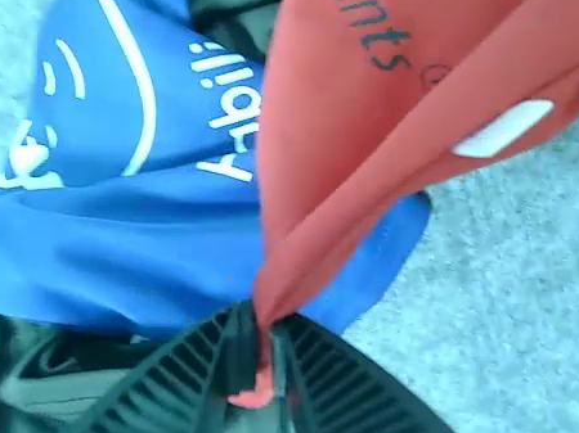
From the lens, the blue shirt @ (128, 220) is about 7.6 inches away.
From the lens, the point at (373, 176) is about 4.5 inches away.
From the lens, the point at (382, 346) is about 9.6 inches away.
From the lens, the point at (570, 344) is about 8.7 inches away.
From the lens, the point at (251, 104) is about 8.2 inches away.
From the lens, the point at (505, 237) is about 8.7 inches away.
